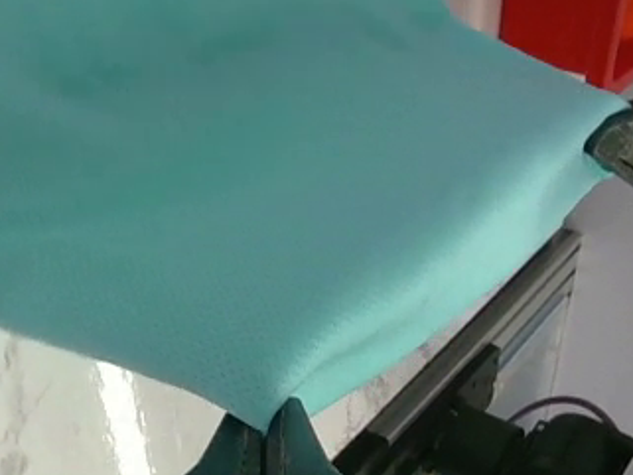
<question>Work out how far the spot at pixel x=298, y=395 is from the camera's viewpoint. Tell me briefly.</question>
<answer>144 mm from the camera.</answer>
<question>Point to a teal cloth. Answer "unknown" if you can't see it.</question>
<answer>x=164, y=138</answer>
